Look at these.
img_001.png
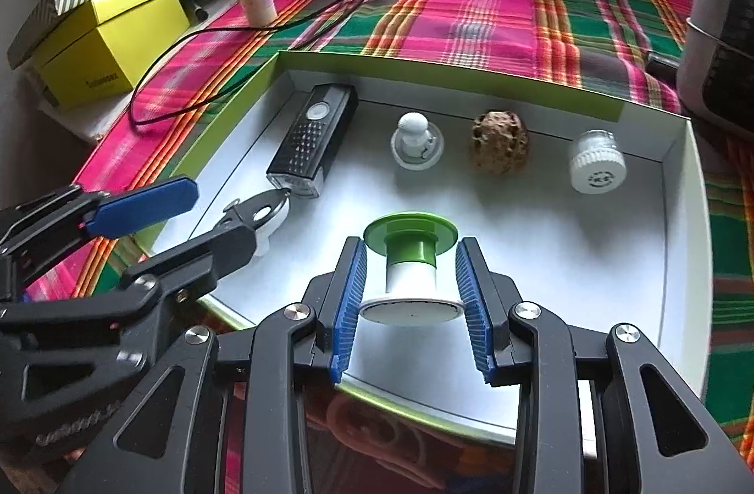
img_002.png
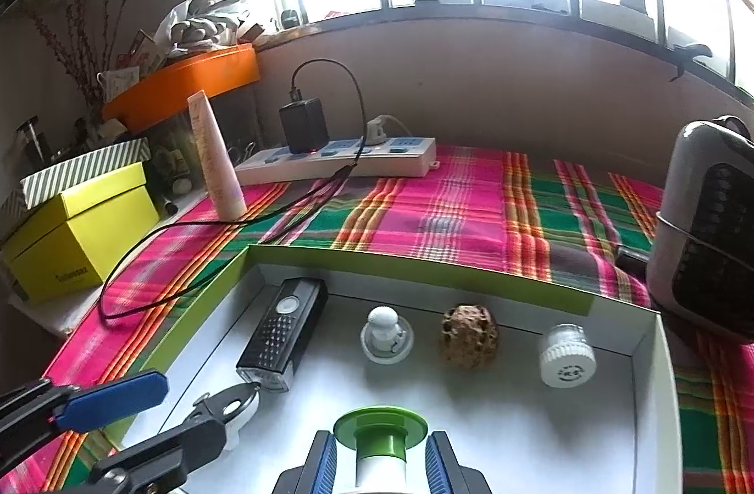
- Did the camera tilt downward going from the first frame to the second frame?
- no
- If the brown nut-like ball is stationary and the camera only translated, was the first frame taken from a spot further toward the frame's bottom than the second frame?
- yes
